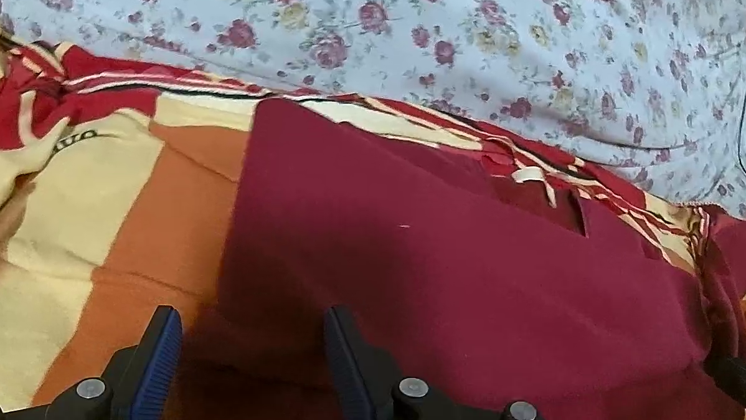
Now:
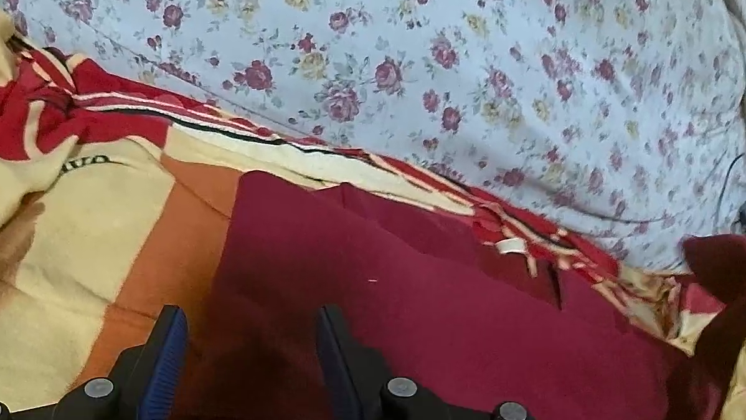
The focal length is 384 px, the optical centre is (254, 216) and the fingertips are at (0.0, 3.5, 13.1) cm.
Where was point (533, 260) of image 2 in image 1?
[552, 190]
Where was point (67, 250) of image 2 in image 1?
[57, 222]
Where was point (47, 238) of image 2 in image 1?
[38, 213]
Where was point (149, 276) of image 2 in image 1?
[138, 238]
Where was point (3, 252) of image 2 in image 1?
out of view
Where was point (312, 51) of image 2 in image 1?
[291, 2]
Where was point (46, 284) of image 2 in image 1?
[36, 255]
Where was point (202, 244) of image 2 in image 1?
[193, 202]
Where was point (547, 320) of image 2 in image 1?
[571, 250]
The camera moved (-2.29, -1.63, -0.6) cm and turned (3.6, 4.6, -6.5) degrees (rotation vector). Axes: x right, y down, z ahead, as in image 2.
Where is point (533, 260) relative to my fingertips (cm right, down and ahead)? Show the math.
In image 1: (552, 190)
Lens distortion: too large to triangulate
Depth by eye ≈ 25.8 cm
Right of the camera ≈ 23.4 cm
Down from the camera ≈ 3.7 cm
Offset = (right, down, depth) − fingertips = (23.4, 3.7, 25.8) − (0.0, 3.5, 13.1) = (23.4, 0.2, 12.7) cm
Would closing now pinch that exact spot? no
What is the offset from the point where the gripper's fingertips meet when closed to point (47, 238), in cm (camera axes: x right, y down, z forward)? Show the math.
In image 1: (38, 213)
Lens distortion: too large to triangulate
Depth by eye ≈ 18.3 cm
Right of the camera ≈ -11.0 cm
Down from the camera ≈ 1.2 cm
Offset = (right, down, depth) − fingertips = (-11.0, 1.2, 18.3) − (0.0, 3.5, 13.1) = (-11.0, -2.3, 5.2) cm
Would closing now pinch that exact spot? no
